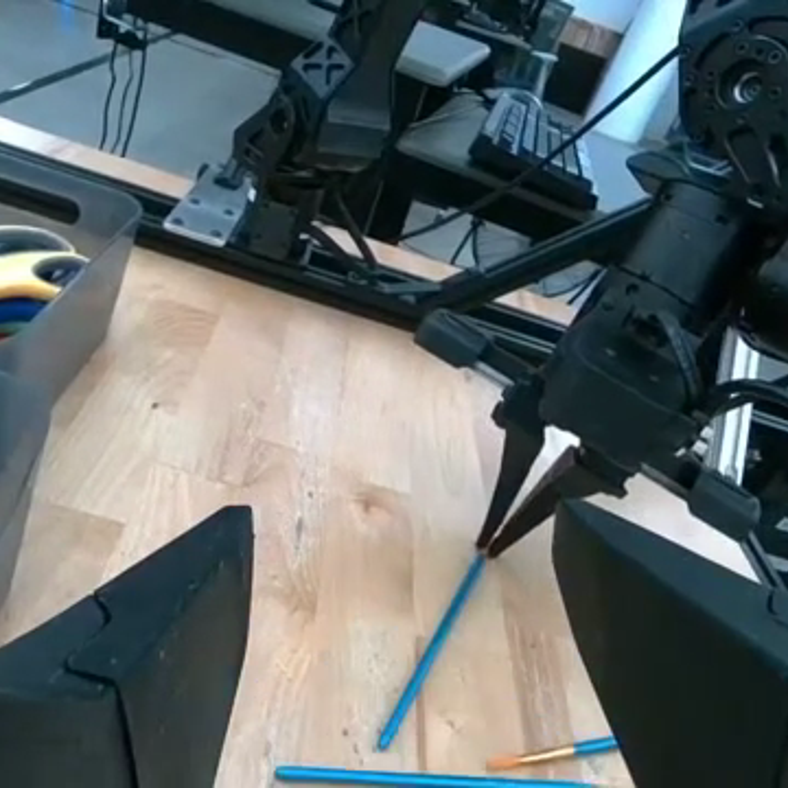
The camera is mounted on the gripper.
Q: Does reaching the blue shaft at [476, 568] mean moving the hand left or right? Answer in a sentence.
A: To bring the tool in line with the blue shaft at [476, 568], nudge it right.
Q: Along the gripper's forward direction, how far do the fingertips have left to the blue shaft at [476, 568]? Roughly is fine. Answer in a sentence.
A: Along the tool axis, the blue shaft at [476, 568] sits beyond the tool tip by 22 cm.
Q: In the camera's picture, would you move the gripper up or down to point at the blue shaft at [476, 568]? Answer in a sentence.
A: Judging by the wrist camera, the tool tip reaches alignment with the blue shaft at [476, 568] by moving down.
